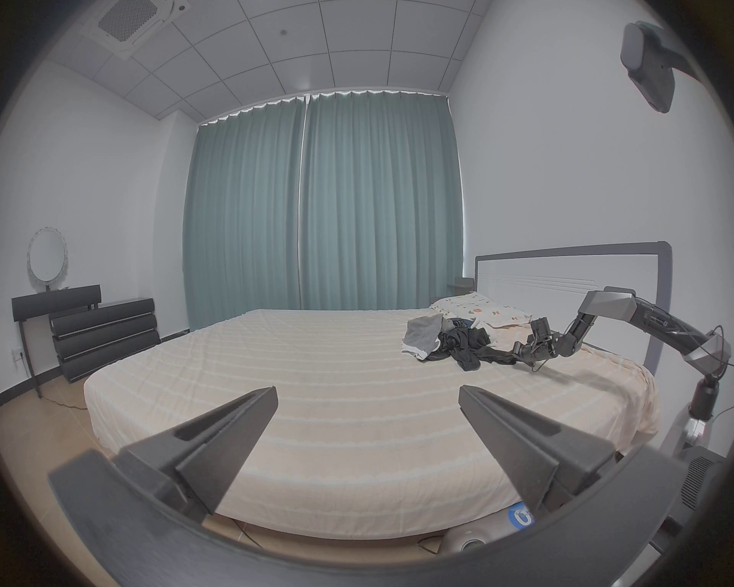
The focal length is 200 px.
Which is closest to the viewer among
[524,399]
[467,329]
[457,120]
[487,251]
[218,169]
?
[524,399]

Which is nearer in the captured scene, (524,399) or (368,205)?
(524,399)

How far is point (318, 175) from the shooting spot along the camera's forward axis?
1.854 m

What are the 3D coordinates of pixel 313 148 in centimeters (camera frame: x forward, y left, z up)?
(181.1, 56.6, 155.7)

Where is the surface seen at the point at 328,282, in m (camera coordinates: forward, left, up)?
(1.992, 0.382, 0.113)

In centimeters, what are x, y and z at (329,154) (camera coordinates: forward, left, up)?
(182.1, 38.7, 147.4)

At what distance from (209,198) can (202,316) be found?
1.458 metres

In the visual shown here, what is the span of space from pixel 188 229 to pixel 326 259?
74.67 inches

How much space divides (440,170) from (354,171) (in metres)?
0.913

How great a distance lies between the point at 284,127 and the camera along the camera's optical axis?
1770mm

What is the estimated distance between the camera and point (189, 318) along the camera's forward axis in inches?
81.07

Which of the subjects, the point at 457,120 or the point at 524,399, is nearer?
the point at 524,399

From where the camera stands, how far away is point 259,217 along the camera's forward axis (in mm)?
1908

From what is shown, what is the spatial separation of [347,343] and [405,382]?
15.51 inches

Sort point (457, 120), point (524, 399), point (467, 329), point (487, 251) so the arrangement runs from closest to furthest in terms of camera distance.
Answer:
point (524, 399), point (467, 329), point (487, 251), point (457, 120)

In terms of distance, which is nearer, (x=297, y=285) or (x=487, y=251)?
(x=487, y=251)

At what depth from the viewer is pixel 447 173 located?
184.2 centimetres

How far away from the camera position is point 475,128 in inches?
53.41

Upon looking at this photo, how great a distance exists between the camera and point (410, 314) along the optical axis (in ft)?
4.815

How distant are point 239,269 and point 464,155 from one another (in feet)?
8.855

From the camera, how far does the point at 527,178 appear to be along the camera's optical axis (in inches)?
35.96

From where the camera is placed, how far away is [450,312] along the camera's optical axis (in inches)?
51.97

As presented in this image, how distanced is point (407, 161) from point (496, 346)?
194.7 cm
